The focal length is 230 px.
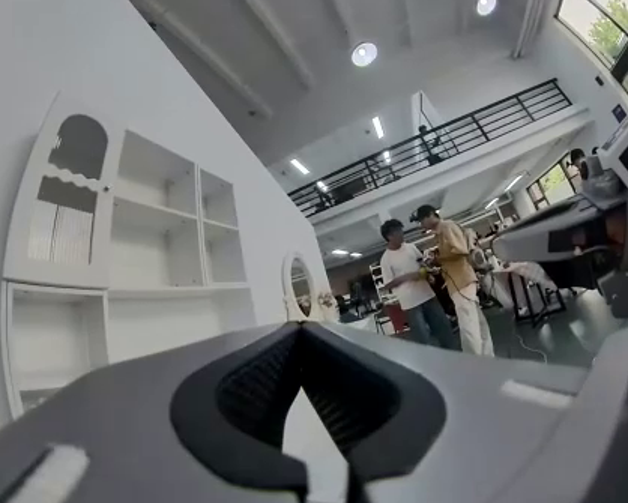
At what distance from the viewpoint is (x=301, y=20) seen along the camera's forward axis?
10.631 feet

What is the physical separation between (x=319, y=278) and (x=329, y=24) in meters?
5.198

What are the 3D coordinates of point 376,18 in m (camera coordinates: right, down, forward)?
(1.457, -4.981, 3.321)

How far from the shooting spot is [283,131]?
5.515 meters

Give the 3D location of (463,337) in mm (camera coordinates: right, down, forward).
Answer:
(1266, 764, 1748)

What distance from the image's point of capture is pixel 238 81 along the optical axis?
414.3 centimetres

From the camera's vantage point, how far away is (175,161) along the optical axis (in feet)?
3.048

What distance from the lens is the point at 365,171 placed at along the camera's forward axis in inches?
198.12

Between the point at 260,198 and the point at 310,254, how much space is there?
0.995 m

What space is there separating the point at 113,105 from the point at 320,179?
187.51 inches

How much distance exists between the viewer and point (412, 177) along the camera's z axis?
441.0 cm

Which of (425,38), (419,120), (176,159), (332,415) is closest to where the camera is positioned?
(332,415)

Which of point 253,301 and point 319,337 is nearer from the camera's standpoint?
point 319,337

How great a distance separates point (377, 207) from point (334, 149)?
2.433 metres

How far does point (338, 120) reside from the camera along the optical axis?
516.0cm

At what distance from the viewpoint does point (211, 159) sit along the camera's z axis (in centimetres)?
150.8

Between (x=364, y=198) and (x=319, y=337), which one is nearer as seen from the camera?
(x=319, y=337)

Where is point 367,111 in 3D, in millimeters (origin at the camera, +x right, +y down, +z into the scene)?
(1396, -3492, 4994)

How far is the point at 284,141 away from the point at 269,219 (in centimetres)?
444.8

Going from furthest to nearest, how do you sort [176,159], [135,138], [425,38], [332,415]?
[425,38] → [176,159] → [135,138] → [332,415]

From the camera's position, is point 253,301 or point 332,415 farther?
point 253,301

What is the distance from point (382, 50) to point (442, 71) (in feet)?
5.321

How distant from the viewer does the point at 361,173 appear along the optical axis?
5.040 metres
